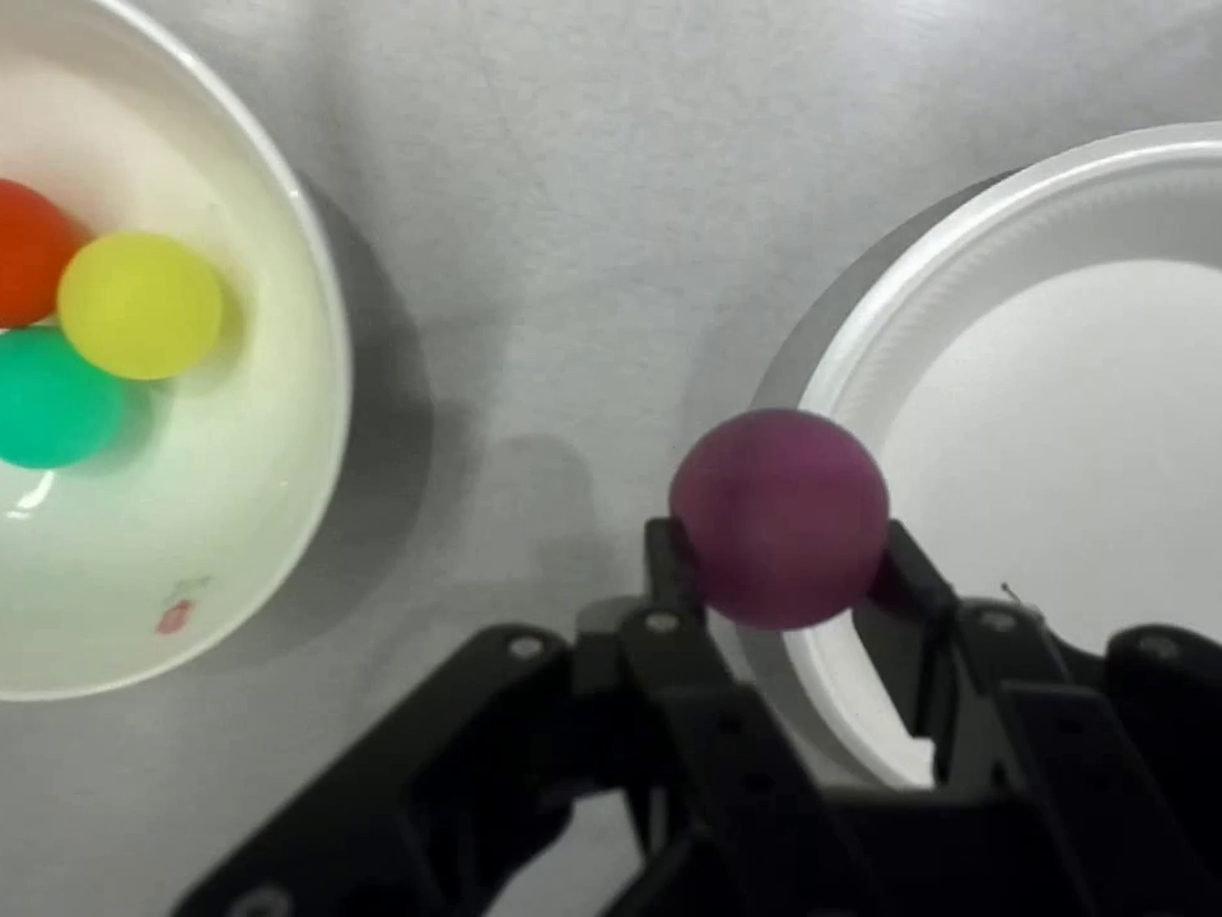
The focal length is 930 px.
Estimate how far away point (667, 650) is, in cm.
12.1
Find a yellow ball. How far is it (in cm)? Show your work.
Pixel: (139, 305)
Endpoints: (106, 373), (178, 240)
Apparent size = √((178 − 106)² + (373 − 240)²) = 151 px
True size ≈ 4.0 cm
Distance from the camera = focal length × true size ÷ apparent size = 930 × 4.0 ÷ 151 = 24.6 cm
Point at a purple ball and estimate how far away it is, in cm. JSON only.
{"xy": [780, 516], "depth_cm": 15.9}
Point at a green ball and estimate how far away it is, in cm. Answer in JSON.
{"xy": [41, 398], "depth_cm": 24.7}
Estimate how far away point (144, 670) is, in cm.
23.4
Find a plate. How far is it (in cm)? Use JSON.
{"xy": [1129, 447], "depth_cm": 30.0}
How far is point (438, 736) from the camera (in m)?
0.102
